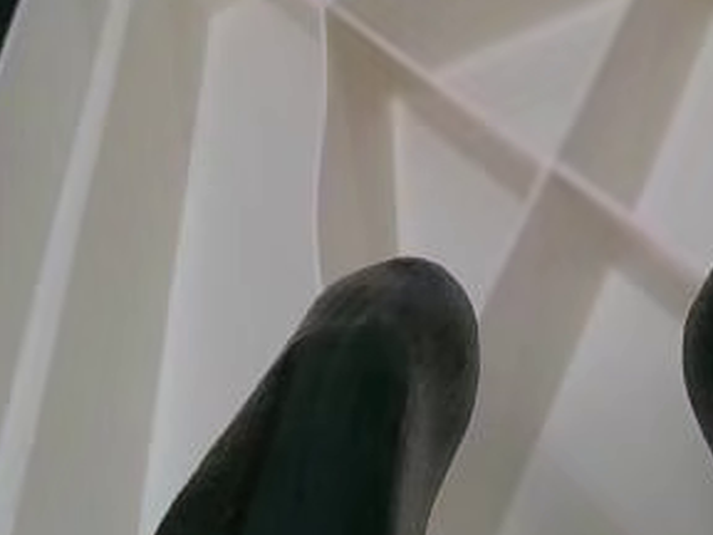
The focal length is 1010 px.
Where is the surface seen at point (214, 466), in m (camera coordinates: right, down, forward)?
(-0.010, 0.014, 0.072)

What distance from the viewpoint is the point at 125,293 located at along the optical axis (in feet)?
0.685

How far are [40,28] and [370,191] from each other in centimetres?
11.3

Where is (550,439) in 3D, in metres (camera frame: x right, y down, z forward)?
(0.027, 0.024, 0.141)

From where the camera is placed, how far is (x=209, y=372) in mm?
193

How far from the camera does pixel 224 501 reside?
6.8 centimetres

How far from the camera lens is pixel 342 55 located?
20.0 cm

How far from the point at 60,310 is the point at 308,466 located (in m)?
0.147

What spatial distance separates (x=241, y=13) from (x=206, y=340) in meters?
0.098

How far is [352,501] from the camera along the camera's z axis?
2.60 inches

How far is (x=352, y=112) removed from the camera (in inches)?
7.51

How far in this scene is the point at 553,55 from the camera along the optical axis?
0.594 ft

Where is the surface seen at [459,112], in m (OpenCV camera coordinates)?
(0.019, -0.028, 0.182)

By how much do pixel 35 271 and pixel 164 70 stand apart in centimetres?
6.4

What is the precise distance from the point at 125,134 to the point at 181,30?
4.1 cm

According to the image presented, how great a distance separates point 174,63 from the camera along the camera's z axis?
0.251 meters

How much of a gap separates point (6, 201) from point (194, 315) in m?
0.047

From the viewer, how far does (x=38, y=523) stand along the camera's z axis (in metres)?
0.184
